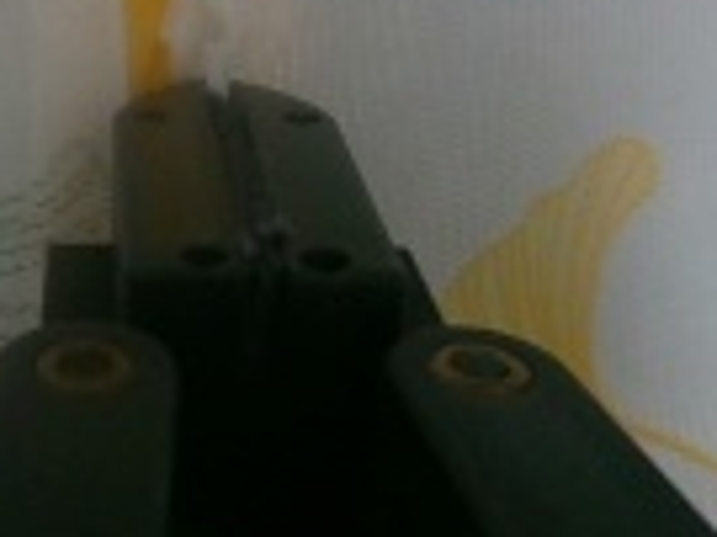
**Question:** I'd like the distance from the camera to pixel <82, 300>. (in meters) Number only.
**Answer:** 0.082

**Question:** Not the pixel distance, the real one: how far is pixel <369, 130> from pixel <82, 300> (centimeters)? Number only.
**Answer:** 4.3

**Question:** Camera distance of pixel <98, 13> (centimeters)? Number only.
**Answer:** 9.1

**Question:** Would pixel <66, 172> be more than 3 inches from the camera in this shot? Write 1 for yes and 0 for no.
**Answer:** 1

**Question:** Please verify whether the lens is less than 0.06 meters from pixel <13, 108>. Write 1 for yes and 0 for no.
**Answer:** 0

